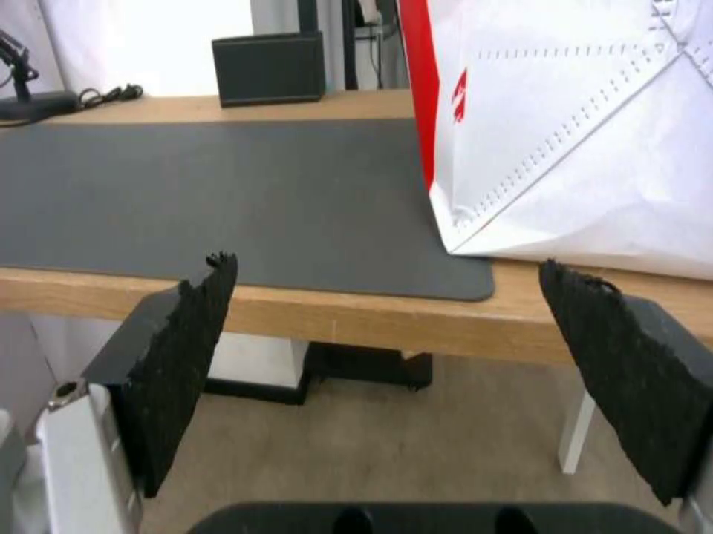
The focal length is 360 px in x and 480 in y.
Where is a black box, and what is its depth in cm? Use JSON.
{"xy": [261, 69], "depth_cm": 70.3}
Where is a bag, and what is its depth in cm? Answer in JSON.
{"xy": [565, 110], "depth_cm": 19.4}
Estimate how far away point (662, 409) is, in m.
0.079
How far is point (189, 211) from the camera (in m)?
0.331
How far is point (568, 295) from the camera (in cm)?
10.7
